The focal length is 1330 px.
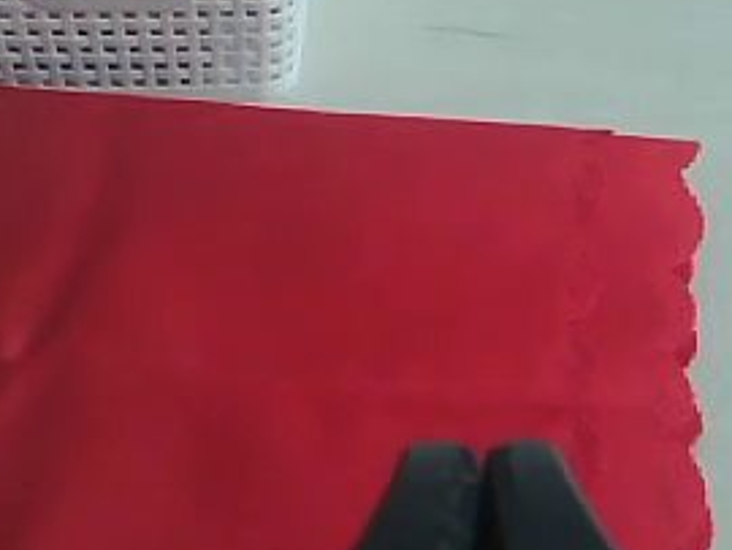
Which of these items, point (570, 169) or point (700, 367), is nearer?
point (700, 367)

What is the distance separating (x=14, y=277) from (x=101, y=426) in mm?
74

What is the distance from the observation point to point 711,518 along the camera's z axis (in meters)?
0.372

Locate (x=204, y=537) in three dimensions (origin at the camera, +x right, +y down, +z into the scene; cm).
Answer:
(-4.2, 7.0, 36.9)

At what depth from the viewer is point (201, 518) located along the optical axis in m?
0.373

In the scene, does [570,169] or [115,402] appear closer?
[115,402]

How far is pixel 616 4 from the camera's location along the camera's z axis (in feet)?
1.902

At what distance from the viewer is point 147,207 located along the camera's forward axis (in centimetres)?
46.7

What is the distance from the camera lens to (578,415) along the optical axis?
394 millimetres

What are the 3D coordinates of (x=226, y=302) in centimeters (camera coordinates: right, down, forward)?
(-4.4, 0.8, 43.3)

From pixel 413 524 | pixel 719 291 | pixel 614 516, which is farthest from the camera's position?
pixel 719 291

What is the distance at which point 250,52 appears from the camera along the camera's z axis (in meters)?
0.515

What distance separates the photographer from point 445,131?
0.479 metres

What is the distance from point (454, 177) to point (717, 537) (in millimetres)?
159

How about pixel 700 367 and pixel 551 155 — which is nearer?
pixel 700 367

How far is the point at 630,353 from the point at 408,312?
0.071 m

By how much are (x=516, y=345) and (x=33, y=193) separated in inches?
7.03

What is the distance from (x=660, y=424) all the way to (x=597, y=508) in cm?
3.7

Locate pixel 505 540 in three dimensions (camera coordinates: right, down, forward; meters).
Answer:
(0.010, 0.019, 0.098)

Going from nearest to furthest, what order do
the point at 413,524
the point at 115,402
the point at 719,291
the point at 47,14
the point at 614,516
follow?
the point at 413,524 < the point at 614,516 < the point at 115,402 < the point at 719,291 < the point at 47,14

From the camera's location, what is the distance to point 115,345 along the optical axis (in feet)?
1.383

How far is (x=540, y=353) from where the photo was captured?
1.350ft

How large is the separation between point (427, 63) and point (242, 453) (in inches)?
8.60
